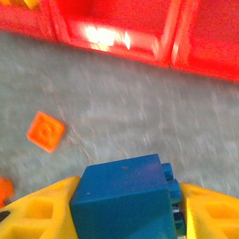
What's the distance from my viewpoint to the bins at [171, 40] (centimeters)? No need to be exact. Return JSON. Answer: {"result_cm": 16}
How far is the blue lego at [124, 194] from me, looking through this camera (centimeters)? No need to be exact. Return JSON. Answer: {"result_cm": 7}
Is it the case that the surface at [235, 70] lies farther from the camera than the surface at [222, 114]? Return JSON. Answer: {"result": false}
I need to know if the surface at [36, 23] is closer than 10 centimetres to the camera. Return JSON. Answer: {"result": false}
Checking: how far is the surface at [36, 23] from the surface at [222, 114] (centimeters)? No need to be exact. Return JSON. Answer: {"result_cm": 22}
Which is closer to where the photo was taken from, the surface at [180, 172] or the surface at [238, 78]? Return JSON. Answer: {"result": "surface at [238, 78]"}
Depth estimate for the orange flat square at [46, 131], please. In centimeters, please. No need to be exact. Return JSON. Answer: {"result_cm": 22}
